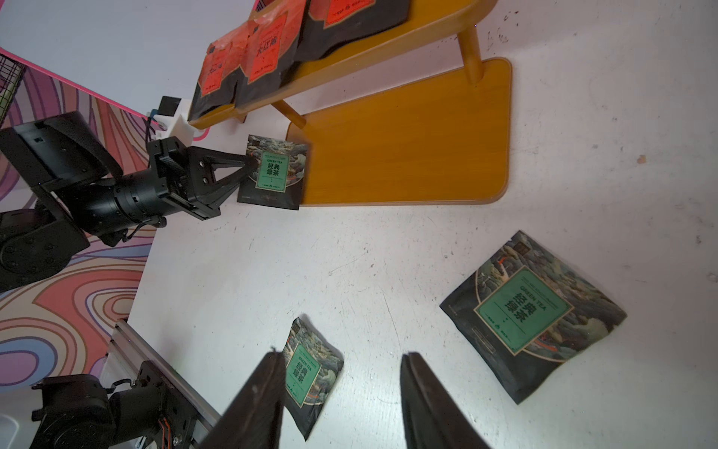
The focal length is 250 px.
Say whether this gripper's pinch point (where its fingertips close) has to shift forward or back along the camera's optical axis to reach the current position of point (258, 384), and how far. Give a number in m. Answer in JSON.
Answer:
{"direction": "back", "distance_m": 0.020}

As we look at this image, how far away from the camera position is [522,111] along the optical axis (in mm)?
226

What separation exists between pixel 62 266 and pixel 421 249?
365mm

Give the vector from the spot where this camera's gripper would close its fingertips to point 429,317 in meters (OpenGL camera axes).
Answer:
(0.074, -0.027, -0.130)

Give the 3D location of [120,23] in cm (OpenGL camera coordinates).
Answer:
(-36.0, 29.9, -39.9)

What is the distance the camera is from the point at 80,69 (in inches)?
14.89

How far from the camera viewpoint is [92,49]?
384mm

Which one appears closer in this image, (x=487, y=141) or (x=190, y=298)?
(x=487, y=141)

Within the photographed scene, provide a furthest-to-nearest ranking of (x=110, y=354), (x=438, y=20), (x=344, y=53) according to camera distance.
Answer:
(x=110, y=354)
(x=344, y=53)
(x=438, y=20)

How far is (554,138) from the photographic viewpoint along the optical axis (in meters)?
0.208

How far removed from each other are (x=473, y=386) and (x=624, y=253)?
0.135 metres

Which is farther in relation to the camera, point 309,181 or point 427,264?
point 309,181

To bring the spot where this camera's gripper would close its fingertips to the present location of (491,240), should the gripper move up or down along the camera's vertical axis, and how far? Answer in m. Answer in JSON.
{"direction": "up", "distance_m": 0.038}

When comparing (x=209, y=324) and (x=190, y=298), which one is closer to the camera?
(x=209, y=324)

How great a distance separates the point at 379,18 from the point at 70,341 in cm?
80.4

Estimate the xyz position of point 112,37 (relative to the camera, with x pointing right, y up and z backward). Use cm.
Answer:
(-36.9, 27.4, -39.4)

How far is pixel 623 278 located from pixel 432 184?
145 millimetres

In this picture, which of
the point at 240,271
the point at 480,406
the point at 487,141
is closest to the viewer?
the point at 480,406

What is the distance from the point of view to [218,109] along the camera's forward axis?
9.32 inches

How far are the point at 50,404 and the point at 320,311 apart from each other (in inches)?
13.08

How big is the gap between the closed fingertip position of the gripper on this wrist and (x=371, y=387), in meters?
0.170

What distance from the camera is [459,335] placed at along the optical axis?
8.24 inches

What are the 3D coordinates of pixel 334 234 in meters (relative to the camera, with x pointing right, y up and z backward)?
(-0.015, -0.011, -0.307)

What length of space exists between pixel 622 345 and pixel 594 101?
17.0cm

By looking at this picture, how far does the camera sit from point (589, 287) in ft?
0.563

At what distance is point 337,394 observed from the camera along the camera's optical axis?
0.252m

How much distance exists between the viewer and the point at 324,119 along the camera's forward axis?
1.174 ft
